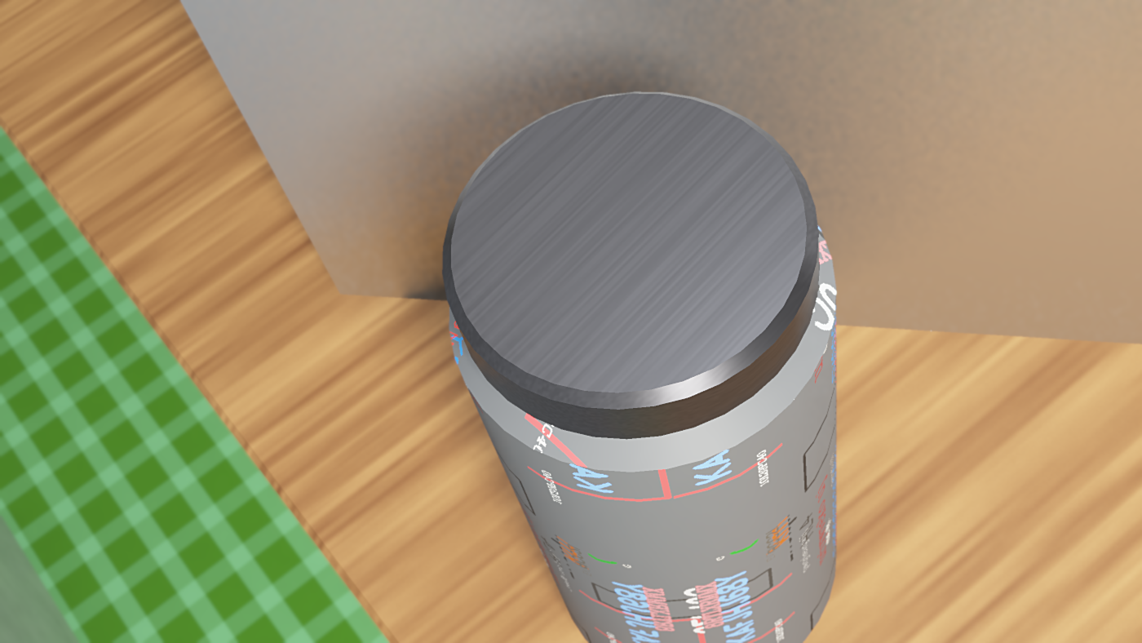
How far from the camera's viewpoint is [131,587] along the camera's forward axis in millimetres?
1361

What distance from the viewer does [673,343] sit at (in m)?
0.24

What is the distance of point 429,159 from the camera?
377 millimetres

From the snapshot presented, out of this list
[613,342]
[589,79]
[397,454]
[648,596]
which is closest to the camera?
[613,342]

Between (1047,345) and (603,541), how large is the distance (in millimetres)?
172

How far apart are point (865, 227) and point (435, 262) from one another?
122 mm

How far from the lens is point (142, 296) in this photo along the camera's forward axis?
1.500 feet

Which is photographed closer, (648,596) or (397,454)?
(648,596)

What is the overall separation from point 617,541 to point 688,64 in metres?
0.11

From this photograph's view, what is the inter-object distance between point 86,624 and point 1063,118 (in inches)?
47.44

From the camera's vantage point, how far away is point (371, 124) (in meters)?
0.37

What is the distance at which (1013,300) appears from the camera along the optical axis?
390mm

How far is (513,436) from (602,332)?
28mm

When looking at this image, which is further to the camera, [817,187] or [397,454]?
[397,454]

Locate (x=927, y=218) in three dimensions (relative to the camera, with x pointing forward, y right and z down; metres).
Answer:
(0.364, 0.087, -0.025)

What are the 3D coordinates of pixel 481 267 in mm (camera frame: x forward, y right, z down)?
(257, -15, -9)

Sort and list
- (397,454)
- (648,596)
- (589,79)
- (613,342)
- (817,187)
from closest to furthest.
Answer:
(613,342), (648,596), (589,79), (817,187), (397,454)

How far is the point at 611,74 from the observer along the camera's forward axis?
1.101 feet

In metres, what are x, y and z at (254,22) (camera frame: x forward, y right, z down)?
(0.340, -0.072, -0.068)

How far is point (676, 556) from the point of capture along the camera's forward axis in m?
0.29

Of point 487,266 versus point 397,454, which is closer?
point 487,266

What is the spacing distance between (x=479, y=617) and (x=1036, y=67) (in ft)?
0.64

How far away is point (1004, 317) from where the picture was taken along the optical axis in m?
0.40
